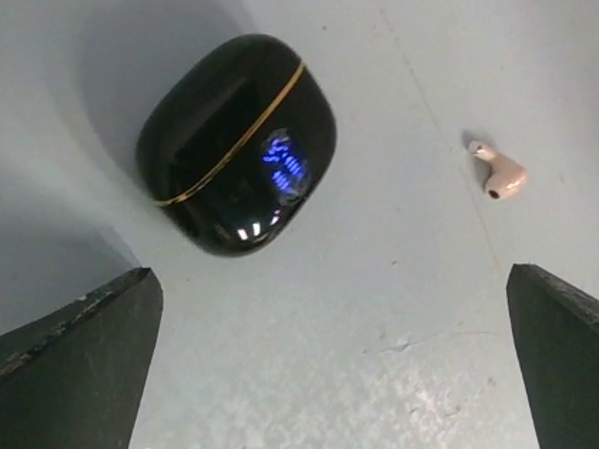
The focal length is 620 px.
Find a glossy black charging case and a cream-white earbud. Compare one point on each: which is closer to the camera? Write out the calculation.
Glossy black charging case: at (237, 138), depth ≈ 13.9 cm
Cream-white earbud: at (511, 174), depth ≈ 25.1 cm
Compare the depths: 13.9 < 25.1
Answer: glossy black charging case
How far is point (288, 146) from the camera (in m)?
0.150
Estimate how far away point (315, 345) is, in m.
0.196
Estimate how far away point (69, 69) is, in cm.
13.5
